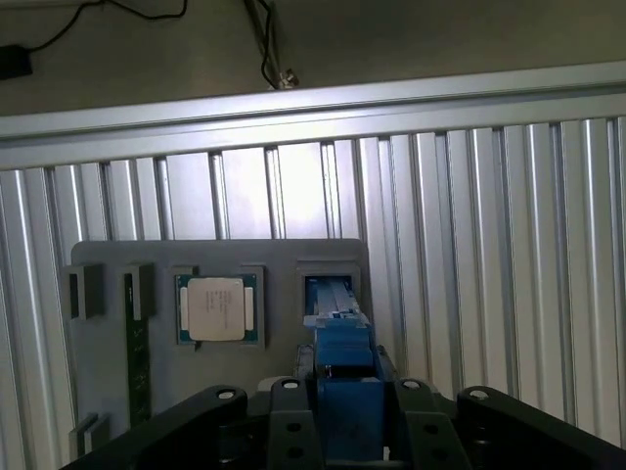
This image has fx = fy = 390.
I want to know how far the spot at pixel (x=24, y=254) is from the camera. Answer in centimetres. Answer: ~27.2 centimetres
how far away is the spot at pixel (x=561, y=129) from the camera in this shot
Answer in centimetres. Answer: ~26.7 centimetres
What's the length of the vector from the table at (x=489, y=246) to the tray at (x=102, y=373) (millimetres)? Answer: ~288 millimetres
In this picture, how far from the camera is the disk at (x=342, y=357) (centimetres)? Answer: ~12.1 centimetres
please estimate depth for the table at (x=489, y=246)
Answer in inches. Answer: ~10.6 inches
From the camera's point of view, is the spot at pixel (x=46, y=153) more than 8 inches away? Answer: yep
